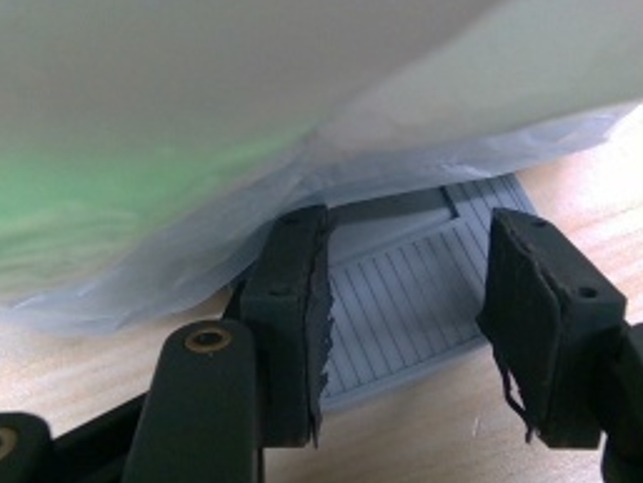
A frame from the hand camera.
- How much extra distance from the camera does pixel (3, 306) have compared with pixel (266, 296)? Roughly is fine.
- 5 cm.
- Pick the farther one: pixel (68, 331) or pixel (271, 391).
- Pixel (68, 331).
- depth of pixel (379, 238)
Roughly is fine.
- 11 cm.
